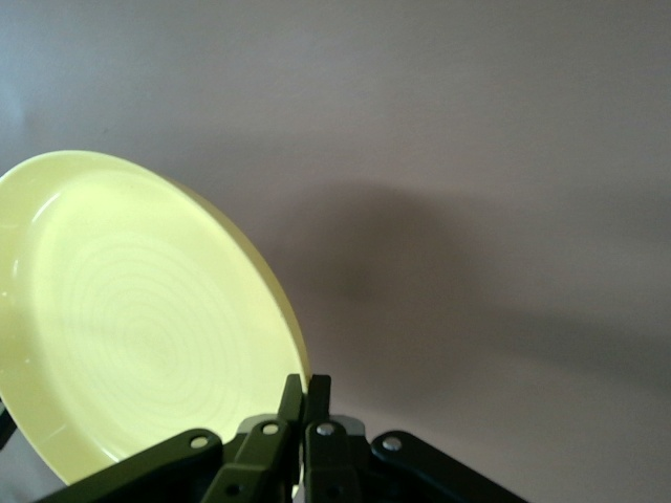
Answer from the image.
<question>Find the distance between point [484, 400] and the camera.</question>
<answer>~30.7 centimeters</answer>
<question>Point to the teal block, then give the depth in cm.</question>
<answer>not visible</answer>
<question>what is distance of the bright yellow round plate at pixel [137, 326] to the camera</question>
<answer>~19.5 centimeters</answer>
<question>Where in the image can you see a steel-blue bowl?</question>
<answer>no steel-blue bowl visible</answer>
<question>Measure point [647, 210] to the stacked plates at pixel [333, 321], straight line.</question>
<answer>not in this picture</answer>
